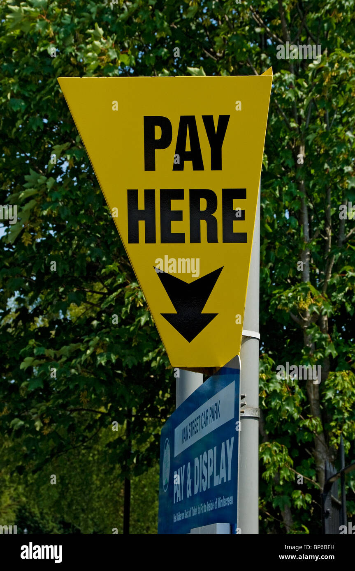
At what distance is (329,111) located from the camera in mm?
8820

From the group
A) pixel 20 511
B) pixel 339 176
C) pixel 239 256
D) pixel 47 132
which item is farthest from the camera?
pixel 20 511

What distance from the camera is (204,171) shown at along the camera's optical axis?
274cm

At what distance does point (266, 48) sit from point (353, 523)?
6.70 m

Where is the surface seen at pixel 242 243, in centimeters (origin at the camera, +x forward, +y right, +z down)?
(268, 25, -16)

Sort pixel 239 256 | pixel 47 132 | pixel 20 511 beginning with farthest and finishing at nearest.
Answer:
pixel 20 511 > pixel 47 132 > pixel 239 256

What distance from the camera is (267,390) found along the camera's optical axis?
319 inches

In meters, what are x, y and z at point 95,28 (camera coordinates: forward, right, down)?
(8.90, -1.04, -3.25)

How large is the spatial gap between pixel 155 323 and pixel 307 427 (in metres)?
6.25

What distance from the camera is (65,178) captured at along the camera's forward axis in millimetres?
9023

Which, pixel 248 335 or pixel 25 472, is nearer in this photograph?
pixel 248 335

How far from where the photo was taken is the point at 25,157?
10672mm

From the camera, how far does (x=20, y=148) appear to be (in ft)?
35.1

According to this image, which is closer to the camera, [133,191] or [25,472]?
[133,191]

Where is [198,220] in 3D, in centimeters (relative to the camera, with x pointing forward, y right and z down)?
(270, 8, -25)

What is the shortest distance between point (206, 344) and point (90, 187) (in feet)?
22.2

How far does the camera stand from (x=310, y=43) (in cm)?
998

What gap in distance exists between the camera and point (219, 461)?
2479 millimetres

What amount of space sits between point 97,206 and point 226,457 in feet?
22.8

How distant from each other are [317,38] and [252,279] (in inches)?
293

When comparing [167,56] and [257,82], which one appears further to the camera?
[167,56]

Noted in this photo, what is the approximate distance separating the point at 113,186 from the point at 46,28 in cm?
697

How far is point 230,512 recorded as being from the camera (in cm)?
224
